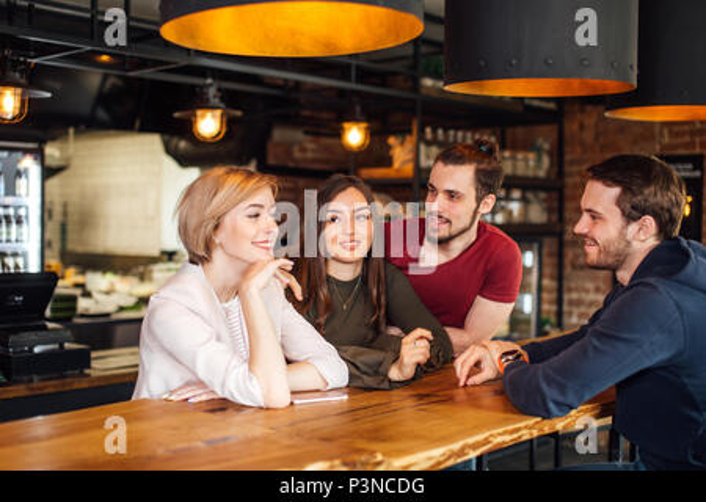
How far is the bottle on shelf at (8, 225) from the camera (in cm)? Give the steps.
Edges: (8, 206), (7, 243)
Real span ≈ 24.7 cm
Span in pixels = √((8 - 7)² + (243 - 206)²) = 37 px
Focal length ≈ 800 px
Distance = focal length · real span / span in pixels = 800 · 24.7 / 37 = 534.1 cm
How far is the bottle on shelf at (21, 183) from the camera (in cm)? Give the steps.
Edges: (21, 168), (20, 196)
Real span ≈ 18.9 cm
Span in pixels = √((21 - 20)² + (196 - 168)²) = 28 px
Distance = focal length · real span / span in pixels = 800 · 18.9 / 28 = 540.0 cm
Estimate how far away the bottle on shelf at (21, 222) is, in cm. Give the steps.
Edges: (20, 205), (20, 244)
Real span ≈ 26.0 cm
Span in pixels = 244 - 205 = 39 px
Distance = focal length · real span / span in pixels = 800 · 26.0 / 39 = 533.3 cm
